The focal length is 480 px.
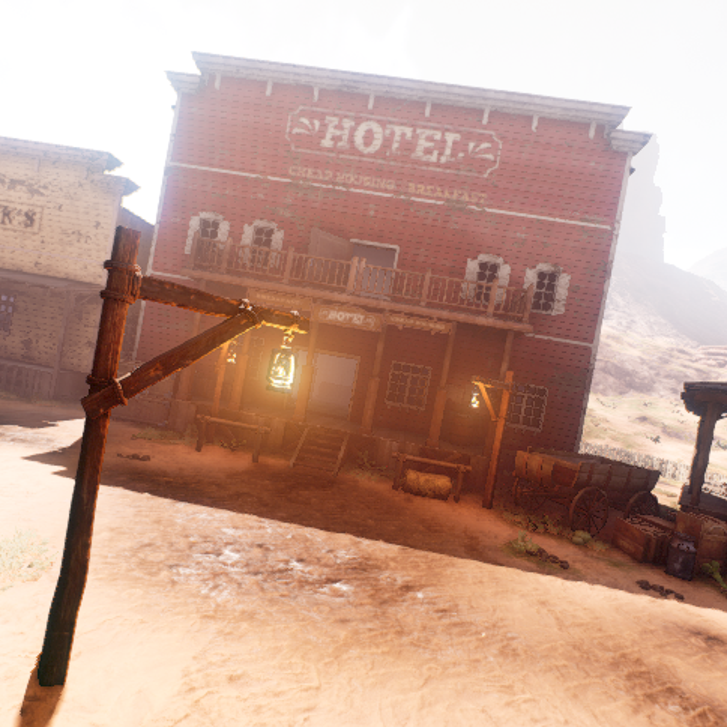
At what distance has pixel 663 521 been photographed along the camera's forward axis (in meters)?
10.1

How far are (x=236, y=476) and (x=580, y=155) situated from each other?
15191mm

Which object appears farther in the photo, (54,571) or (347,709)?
(54,571)

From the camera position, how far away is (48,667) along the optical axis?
11.3ft

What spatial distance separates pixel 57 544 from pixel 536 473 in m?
8.97

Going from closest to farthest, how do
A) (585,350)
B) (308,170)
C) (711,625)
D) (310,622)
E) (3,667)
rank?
(3,667), (310,622), (711,625), (585,350), (308,170)

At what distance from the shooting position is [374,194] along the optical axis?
1710 cm

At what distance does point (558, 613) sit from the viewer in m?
6.17

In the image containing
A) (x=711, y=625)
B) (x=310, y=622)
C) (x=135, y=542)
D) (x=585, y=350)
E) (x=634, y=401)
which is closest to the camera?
(x=310, y=622)

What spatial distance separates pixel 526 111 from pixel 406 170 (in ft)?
14.6

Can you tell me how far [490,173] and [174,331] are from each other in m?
12.4

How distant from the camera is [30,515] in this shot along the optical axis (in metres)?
6.48

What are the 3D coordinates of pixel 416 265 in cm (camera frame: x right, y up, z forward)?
(187, 340, 1685)

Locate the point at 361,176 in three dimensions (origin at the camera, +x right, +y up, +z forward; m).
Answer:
(-0.06, 6.56, 17.20)

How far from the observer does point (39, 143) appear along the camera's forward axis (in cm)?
1787

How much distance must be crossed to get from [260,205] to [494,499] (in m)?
12.7

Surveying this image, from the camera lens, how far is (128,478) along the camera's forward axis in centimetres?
900

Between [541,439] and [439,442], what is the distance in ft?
12.5

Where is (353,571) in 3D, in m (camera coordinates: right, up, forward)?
(-0.13, -2.84, 6.43)

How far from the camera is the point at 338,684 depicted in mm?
4010

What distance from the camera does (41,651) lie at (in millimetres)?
3824

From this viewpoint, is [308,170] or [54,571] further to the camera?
[308,170]

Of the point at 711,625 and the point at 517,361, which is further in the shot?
the point at 517,361
